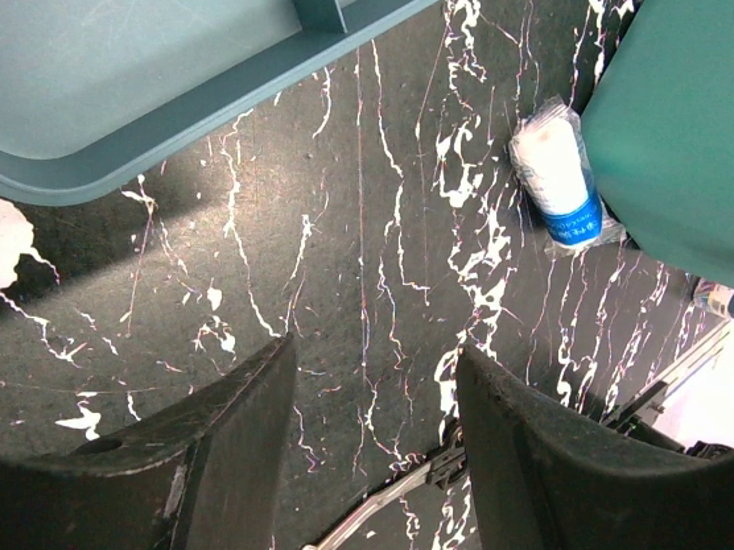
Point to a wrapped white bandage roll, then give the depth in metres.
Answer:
[556, 182], 0.265 metres

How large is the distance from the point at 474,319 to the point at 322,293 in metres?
0.121

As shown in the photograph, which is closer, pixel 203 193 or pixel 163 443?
pixel 163 443

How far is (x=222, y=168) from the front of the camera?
0.180 m

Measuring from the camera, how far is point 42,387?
169 millimetres

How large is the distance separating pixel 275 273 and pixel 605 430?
151 mm

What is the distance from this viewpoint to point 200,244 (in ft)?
0.608

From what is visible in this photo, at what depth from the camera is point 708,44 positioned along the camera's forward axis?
0.260 meters

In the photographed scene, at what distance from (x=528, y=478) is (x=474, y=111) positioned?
0.205 meters

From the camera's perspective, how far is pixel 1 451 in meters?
0.169

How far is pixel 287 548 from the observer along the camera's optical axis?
282mm

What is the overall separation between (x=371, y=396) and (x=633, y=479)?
0.790ft

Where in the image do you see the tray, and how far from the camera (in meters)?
[165,83], 0.157 meters

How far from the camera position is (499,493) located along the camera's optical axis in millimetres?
92

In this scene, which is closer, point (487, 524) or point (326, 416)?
point (487, 524)

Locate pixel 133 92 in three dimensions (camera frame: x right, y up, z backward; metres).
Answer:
(-0.068, 0.053, -0.153)

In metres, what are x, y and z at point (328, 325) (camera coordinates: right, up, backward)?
(-0.018, -0.023, -0.238)

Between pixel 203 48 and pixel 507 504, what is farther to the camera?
pixel 203 48

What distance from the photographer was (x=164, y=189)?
170 mm
